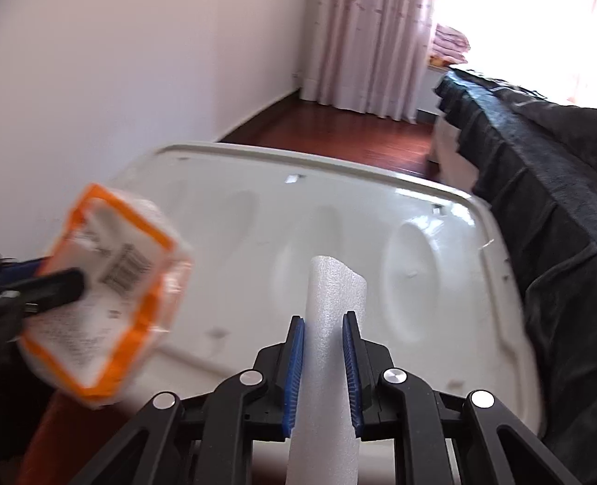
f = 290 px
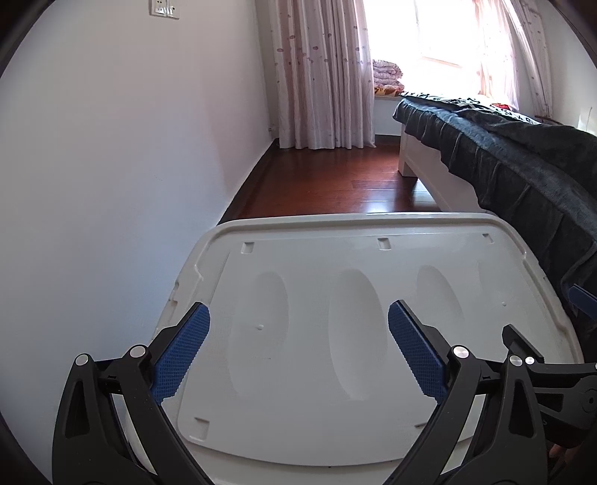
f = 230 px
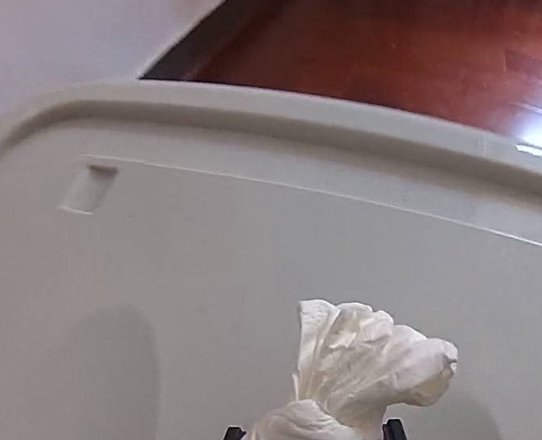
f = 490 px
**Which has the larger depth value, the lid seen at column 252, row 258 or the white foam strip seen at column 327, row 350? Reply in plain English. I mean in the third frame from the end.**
Ranking the lid seen at column 252, row 258 and the white foam strip seen at column 327, row 350 by depth, the farther comes out as the lid.

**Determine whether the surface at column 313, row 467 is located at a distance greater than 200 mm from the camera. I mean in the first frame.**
no

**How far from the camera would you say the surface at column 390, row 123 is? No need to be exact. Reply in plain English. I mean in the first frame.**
Along the camera's viewing axis, the surface at column 390, row 123 is 1726 mm out.

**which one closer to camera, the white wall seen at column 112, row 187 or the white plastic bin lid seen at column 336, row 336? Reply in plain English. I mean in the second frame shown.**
Looking at the white wall seen at column 112, row 187 and the white plastic bin lid seen at column 336, row 336, what sits nearer the lens is the white plastic bin lid.

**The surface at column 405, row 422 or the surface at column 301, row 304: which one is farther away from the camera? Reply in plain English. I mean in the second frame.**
Of the surface at column 405, row 422 and the surface at column 301, row 304, the more distant from the viewpoint is the surface at column 301, row 304.

